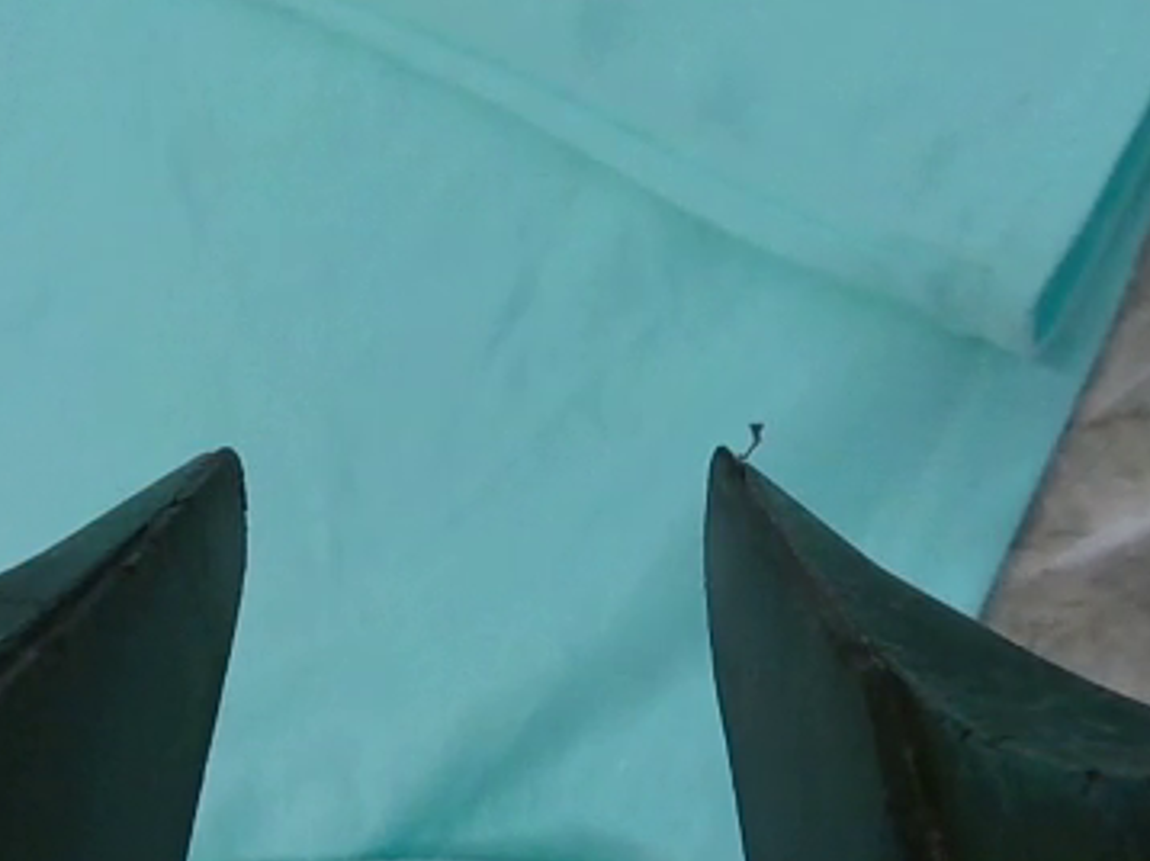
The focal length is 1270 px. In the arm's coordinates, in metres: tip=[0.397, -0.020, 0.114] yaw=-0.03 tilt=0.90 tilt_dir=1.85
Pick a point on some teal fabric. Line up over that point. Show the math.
Teal fabric: at (107, 30)
Spot straight below the gripper: (677, 414)
Gap right in the image ≈ -0.132 m
Gap up in the image ≈ 0.083 m
Image right, in the arm's axes = (cos(yaw), sin(yaw)) = (cos(-0.03), sin(-0.03)) = (1.000, -0.030)
Image up, in the arm's axes = (-sin(yaw), cos(yaw)) = (0.030, 1.000)
Move = gap right × image right + gap up × image up = -0.132 × (1.000, -0.030) + 0.083 × (0.030, 1.000) = (-0.130, 0.087) m
Target = tip + move = (0.397, -0.020) + (-0.130, 0.087) = (0.267, 0.067) m
Distance to move = √((-0.130)² + 0.087²) = 0.156 m
Lined up to begin with (within 0.02 m)? 0.156 ≥ 0.02, so no
